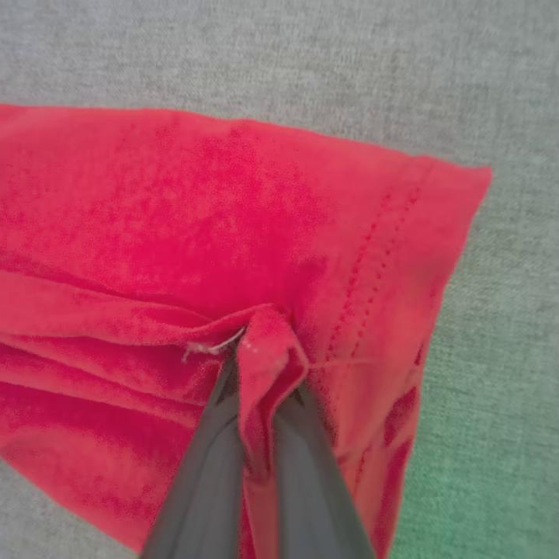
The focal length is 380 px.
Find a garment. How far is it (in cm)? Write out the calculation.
Position in the image: (147, 234)
Endpoints: (98, 527), (126, 110)
Size in pixels = sqrt((126 - 98)^2 + (527 - 110)^2) = 418 px
Real size: about 11.8 cm
Distance from the camera = focal length * real size / size in pixels = 380 * 11.8 / 418 = 10.7 cm
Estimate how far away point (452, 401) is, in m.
0.10
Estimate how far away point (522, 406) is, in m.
0.09
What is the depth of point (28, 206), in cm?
11.0
